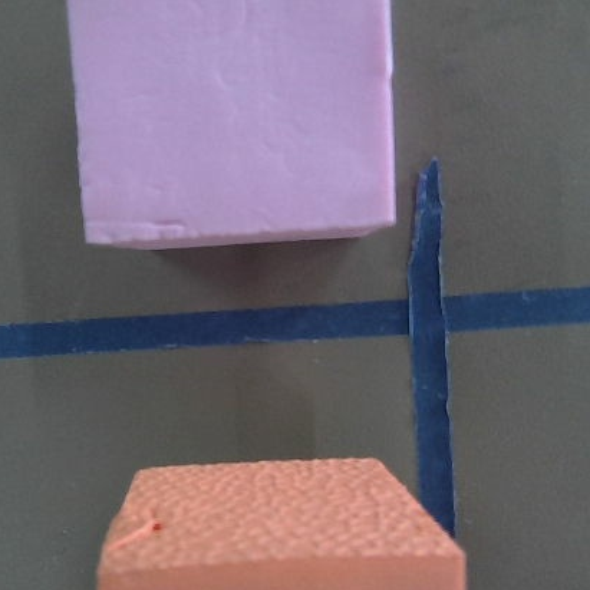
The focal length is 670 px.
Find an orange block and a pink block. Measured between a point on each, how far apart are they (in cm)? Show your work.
Orange block: at (267, 563), depth ≈ 9.5 cm
Pink block: at (234, 105), depth ≈ 12.5 cm
Gap across the image ≈ 7.5 cm
Depth gap = 12.5 − 9.5 = 3.0 cm
Straight-line distance = √(gap across the image² + depth gap²) = √(7.5² + 3.0²) = 8.1 cm
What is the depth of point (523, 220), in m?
0.179
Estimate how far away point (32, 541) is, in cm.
19.8
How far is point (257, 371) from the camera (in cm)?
18.8
